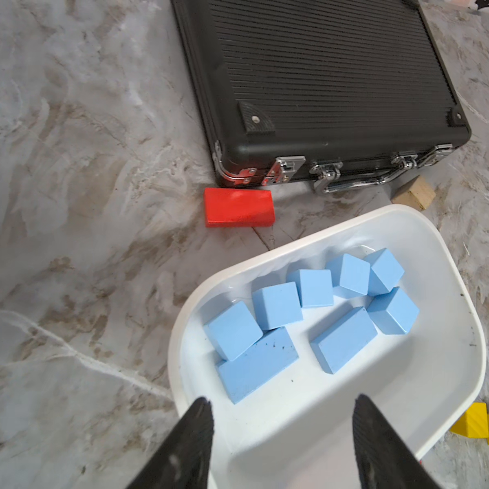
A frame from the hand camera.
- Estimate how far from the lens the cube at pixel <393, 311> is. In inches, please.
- 10.0 inches
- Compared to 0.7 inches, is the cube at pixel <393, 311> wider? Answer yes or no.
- yes
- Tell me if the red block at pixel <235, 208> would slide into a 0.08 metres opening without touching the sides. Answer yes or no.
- yes
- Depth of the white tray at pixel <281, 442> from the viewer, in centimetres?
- 21.8 centimetres
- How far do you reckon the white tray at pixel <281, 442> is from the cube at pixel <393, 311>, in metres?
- 0.141 metres
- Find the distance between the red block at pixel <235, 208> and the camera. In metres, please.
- 0.236 metres
